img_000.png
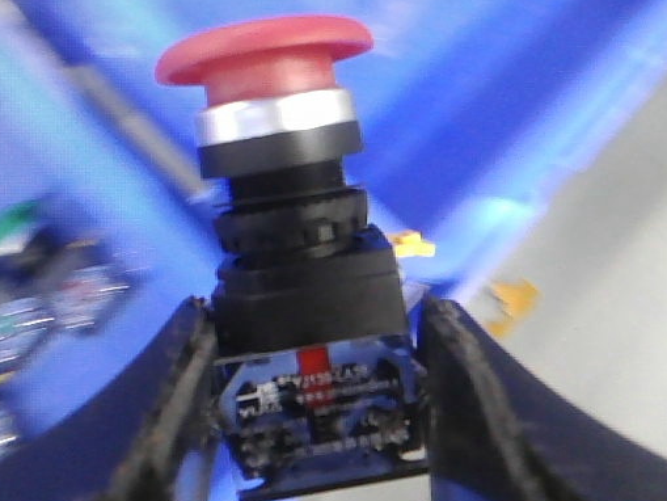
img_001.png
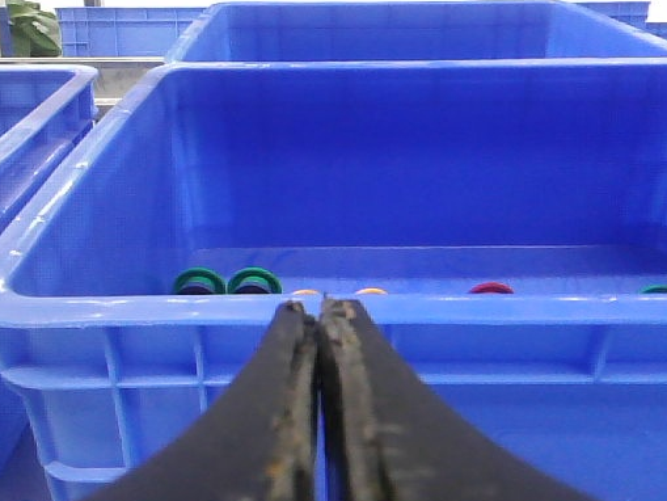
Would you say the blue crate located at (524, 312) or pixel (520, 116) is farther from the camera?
pixel (520, 116)
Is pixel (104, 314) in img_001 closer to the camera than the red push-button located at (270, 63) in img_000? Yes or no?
no
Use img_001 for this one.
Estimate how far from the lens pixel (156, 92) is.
43.5 cm
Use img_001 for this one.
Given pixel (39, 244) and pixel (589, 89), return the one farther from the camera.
pixel (589, 89)
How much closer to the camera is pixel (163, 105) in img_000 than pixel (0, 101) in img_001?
22.4 cm
